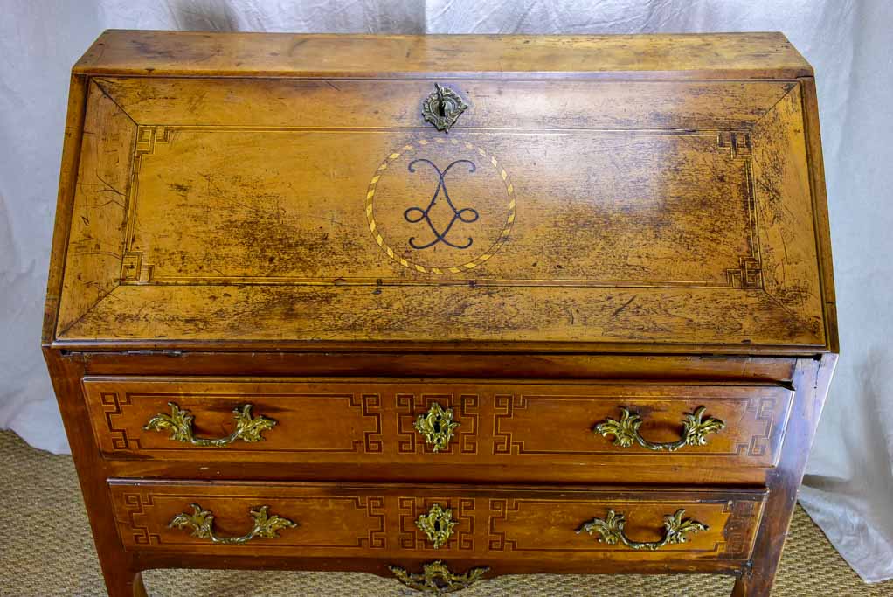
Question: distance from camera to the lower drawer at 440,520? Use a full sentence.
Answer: The lower drawer at 440,520 lies at roughly 146.0cm from the camera.

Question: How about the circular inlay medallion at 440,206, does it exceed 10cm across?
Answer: Yes

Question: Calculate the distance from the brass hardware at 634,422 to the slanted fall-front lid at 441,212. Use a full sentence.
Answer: distance from the brass hardware at 634,422 to the slanted fall-front lid at 441,212 is roughly 33.6cm

